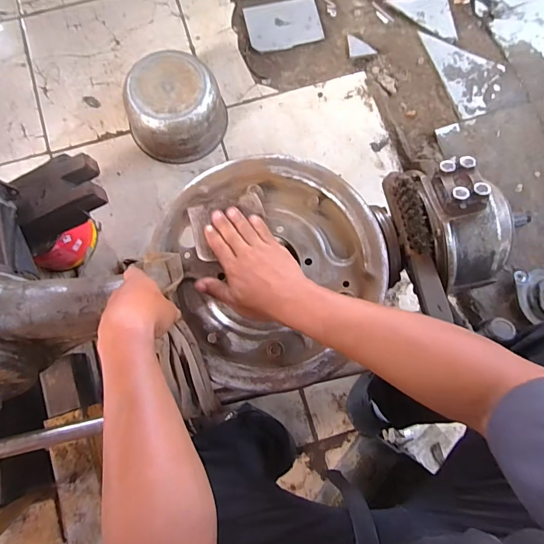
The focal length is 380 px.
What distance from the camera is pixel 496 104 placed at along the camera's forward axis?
0.93 m

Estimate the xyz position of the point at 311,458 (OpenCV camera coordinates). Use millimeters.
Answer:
(80, 381, 767)

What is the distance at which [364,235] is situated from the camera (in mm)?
477

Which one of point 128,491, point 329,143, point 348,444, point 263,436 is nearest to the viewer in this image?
point 128,491

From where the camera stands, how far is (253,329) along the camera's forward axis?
0.48 m

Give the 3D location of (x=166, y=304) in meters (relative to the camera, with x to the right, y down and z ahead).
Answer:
(-0.112, 0.034, 0.395)

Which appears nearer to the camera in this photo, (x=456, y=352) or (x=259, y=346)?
(x=456, y=352)

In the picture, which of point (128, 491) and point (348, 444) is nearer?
point (128, 491)

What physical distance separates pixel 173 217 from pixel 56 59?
748mm

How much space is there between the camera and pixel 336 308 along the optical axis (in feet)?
1.28

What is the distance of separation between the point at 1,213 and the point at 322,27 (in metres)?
0.86

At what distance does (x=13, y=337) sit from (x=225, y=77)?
769mm

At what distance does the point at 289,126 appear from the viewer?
36.01 inches

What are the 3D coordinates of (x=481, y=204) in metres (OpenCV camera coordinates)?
(0.249, -0.081, 0.457)

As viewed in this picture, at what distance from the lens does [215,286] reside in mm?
452

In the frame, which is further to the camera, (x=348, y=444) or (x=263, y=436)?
(x=348, y=444)

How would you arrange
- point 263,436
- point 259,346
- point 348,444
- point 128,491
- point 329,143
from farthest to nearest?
point 329,143 → point 348,444 → point 263,436 → point 259,346 → point 128,491

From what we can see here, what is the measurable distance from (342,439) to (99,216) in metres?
0.72

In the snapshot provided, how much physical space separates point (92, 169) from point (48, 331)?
1.043 feet

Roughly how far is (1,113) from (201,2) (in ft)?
1.88

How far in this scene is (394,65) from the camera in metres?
0.97

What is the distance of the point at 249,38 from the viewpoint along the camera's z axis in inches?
37.72

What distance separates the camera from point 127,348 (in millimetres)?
337
